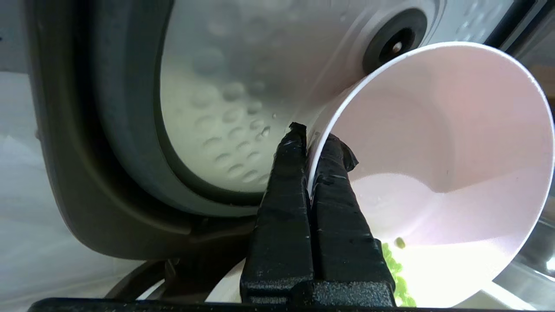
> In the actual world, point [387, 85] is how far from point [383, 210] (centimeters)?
7.9 centimeters
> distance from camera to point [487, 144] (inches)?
6.6 inches
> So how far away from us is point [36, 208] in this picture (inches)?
10.1 inches
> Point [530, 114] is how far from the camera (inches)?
5.9 inches
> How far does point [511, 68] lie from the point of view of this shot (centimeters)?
13.7 centimeters
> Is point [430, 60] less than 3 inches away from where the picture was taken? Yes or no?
No
